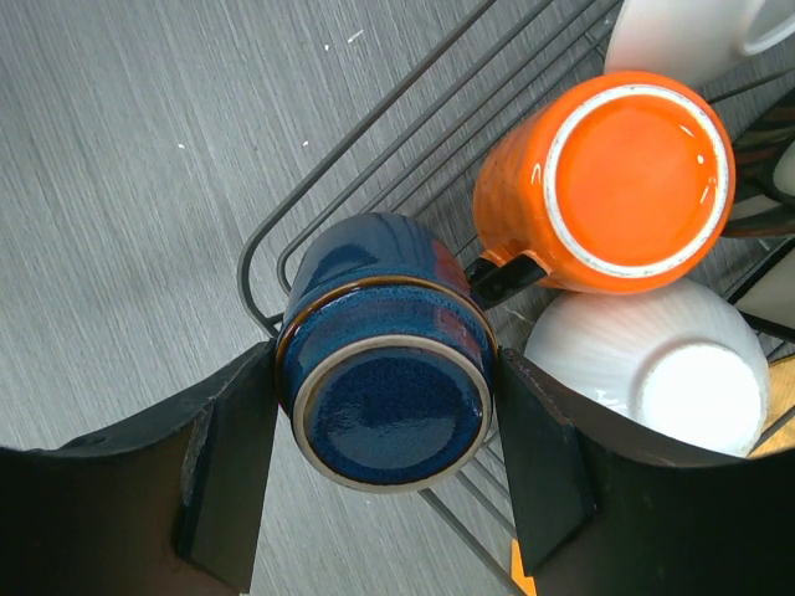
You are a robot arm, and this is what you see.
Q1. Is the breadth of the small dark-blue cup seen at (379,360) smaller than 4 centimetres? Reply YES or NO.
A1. NO

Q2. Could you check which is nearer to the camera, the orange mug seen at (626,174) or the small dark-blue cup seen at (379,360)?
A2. the small dark-blue cup

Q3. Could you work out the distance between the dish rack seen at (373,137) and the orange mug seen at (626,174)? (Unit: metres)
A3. 0.151 metres

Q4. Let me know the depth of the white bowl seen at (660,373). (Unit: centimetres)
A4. 20.2 centimetres

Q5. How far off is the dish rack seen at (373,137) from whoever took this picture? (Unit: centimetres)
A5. 28.1 centimetres

